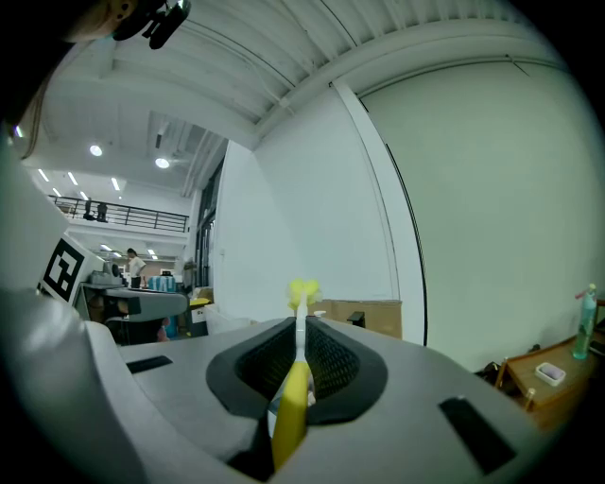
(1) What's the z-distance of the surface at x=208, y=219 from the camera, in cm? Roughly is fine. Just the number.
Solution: 332
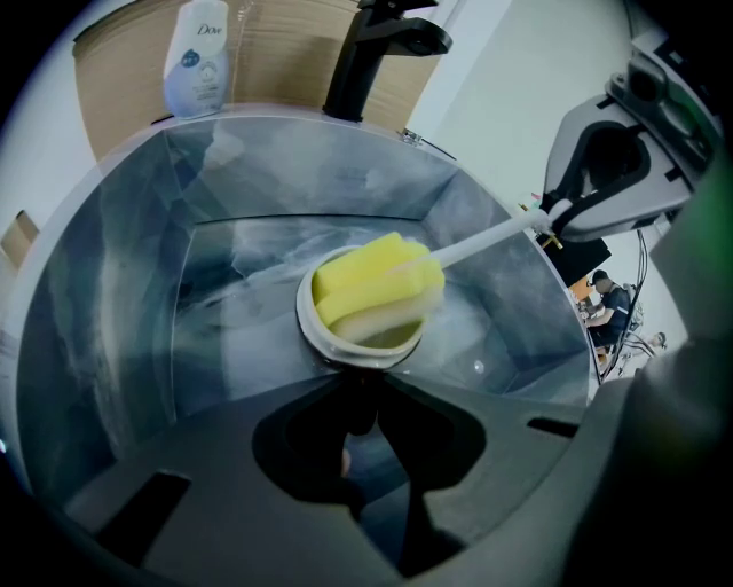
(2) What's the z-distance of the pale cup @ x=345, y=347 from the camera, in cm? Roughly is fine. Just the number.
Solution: 11
